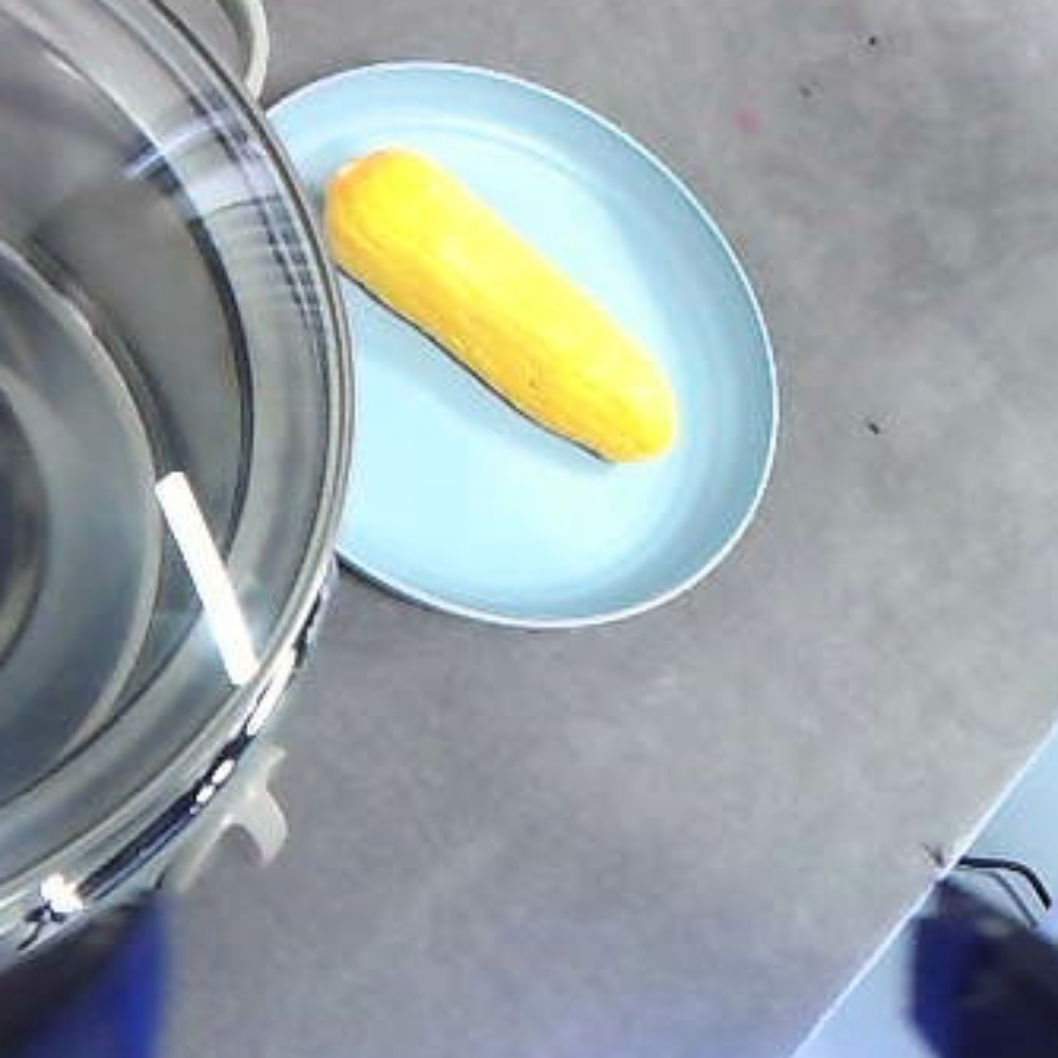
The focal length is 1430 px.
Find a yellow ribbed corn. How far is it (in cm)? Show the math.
Location: (426, 245)
Edges: (337, 172), (670, 445)
Size in pixels = √((670 − 337)² + (445 − 172)²) = 431 px
Real size ≈ 13.6 cm
Depth = focal length × real size / size in pixels = 1430 × 13.6 / 431 = 45.1 cm
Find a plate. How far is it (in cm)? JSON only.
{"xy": [479, 514], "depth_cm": 46.1}
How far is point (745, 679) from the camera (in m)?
0.48
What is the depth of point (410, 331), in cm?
47.2
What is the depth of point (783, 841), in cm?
47.1
